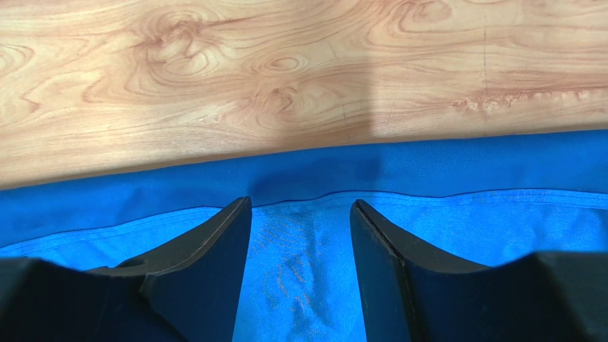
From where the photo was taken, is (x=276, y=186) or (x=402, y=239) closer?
(x=402, y=239)

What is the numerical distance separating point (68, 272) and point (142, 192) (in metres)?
0.14

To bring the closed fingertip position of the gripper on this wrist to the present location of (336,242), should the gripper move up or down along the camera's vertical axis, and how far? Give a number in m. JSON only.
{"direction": "down", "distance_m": 0.024}

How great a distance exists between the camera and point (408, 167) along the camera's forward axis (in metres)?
0.16

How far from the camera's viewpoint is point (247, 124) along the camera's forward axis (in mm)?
161

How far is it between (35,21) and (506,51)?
23.3cm

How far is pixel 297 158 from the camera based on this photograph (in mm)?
162

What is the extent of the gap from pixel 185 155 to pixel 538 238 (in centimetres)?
19.9

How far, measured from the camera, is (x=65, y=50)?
0.15m

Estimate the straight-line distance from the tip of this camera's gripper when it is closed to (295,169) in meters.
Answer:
0.02

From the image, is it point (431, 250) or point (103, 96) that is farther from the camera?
point (103, 96)

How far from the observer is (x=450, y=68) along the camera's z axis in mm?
149

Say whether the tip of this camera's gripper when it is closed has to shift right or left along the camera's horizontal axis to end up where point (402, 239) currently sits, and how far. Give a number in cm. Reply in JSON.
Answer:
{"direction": "right", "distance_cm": 3.2}

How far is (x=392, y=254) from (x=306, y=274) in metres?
0.10

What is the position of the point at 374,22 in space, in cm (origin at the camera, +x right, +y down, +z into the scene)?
(3.6, -7.1, 14.6)

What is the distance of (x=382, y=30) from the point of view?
14.7 centimetres

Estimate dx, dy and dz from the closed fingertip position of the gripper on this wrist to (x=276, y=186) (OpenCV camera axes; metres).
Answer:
(-0.012, -0.008, 0.016)

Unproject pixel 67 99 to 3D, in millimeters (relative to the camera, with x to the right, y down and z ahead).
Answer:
(-124, -38, 162)

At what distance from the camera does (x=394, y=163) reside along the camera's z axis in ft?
0.53

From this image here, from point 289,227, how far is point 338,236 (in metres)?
0.03

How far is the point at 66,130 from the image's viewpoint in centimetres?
16.6

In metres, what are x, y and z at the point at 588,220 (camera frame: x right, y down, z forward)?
(0.155, 0.027, 0.163)

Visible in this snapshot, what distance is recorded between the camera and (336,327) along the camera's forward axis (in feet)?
0.60

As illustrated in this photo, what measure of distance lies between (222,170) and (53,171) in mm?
99

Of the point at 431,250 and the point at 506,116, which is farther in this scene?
the point at 506,116
